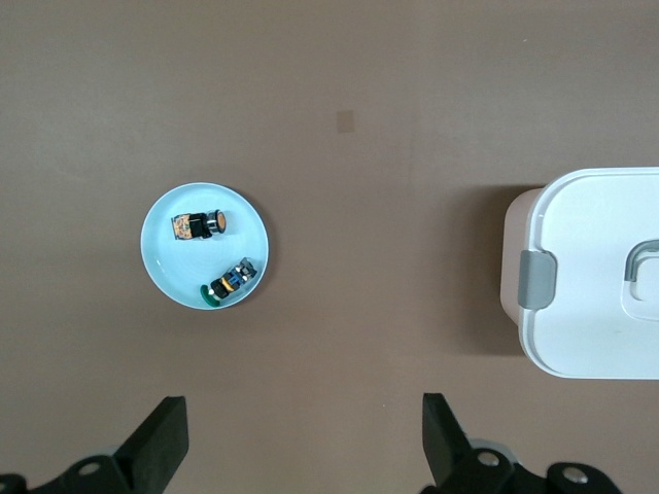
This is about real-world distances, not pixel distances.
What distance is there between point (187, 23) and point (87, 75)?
160 mm

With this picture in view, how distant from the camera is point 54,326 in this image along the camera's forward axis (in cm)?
61.2

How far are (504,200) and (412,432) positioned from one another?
38.4 cm

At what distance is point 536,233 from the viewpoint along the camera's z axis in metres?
0.430

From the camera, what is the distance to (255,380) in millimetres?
620

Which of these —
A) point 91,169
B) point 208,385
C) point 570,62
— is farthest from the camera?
point 208,385

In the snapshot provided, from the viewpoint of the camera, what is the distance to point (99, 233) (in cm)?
58.7

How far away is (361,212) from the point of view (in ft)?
1.882

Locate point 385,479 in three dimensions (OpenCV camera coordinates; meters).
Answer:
(0.085, 0.370, 0.643)

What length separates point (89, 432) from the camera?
0.641m

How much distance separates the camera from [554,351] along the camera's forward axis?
0.448m

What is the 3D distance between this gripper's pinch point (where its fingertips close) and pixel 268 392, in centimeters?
49.4

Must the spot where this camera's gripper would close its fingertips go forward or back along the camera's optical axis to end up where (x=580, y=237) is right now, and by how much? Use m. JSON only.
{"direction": "forward", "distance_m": 0.264}

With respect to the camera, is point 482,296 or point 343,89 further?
point 482,296

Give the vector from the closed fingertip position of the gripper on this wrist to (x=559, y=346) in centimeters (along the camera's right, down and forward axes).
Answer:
(26.6, 4.5, 28.2)

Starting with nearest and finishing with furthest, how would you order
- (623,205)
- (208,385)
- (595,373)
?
(623,205) → (595,373) → (208,385)

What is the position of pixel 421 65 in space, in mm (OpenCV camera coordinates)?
(120, -253, 539)

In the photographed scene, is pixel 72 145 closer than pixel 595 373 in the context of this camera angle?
No

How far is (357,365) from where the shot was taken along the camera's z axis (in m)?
0.612

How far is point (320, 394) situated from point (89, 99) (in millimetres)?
548

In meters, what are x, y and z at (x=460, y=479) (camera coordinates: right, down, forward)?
(0.031, 0.055, 0.096)

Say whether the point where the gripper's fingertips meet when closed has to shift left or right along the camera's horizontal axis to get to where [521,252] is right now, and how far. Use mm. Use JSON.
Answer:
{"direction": "right", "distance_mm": 221}

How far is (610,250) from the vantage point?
0.431 meters

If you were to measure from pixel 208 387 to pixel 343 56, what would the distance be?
1.737ft

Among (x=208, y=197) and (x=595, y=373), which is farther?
(x=208, y=197)

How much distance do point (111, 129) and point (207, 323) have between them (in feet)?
1.025

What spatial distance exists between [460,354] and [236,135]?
46.2 centimetres
